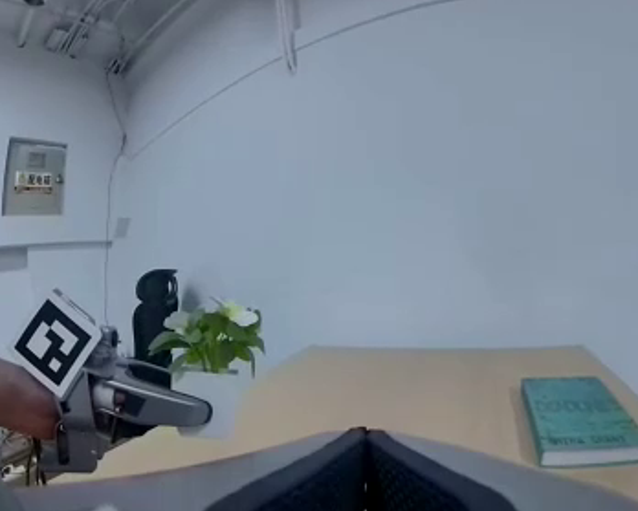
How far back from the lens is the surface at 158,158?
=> approximately 173.5 cm
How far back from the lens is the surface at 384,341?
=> approximately 94.9 cm
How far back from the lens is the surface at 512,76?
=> approximately 73.3 cm
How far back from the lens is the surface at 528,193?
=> approximately 71.1 cm
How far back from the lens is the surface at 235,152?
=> approximately 134.8 cm
